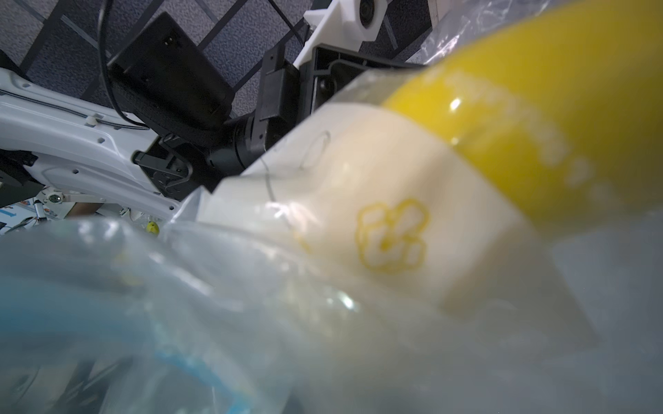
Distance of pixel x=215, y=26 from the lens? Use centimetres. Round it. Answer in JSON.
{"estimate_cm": 48}
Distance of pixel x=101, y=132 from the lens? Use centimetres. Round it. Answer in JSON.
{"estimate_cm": 21}
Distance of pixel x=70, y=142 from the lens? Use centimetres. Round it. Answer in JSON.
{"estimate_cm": 21}
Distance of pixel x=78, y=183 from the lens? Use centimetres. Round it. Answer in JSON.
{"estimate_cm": 25}
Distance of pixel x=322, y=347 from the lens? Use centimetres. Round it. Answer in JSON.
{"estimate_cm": 9}
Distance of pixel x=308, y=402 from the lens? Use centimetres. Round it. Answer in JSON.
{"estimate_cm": 6}
